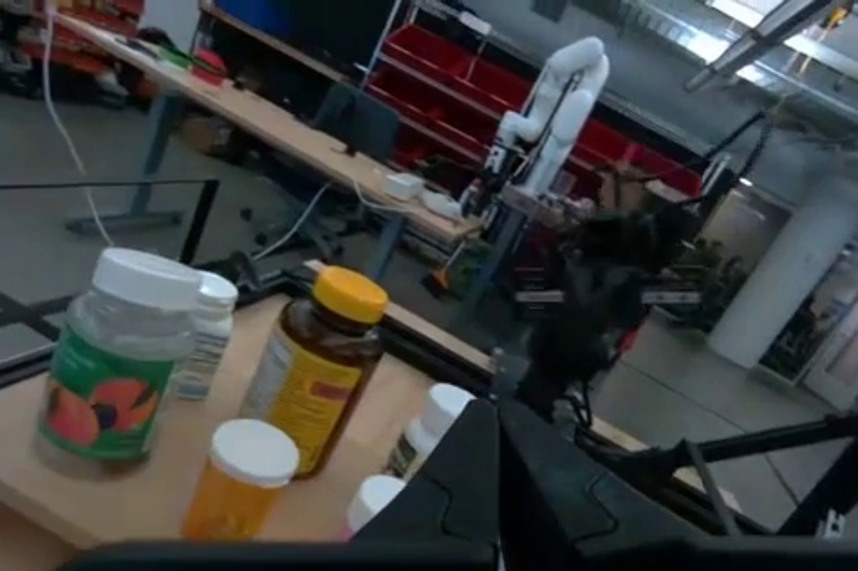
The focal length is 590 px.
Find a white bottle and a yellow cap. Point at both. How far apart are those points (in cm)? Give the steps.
White bottle: at (448, 398), depth ≈ 39.4 cm
Yellow cap: at (347, 291), depth ≈ 36.5 cm
Difference across the image ≈ 9.4 cm
Depth difference = 39.4 - 36.5 = 2.9 cm
Straight-line distance = √(difference across the image² + depth difference²) = √(9.4² + 2.9²) = 9.8 cm
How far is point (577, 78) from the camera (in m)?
2.337
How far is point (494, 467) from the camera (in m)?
0.077
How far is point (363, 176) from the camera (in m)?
2.390
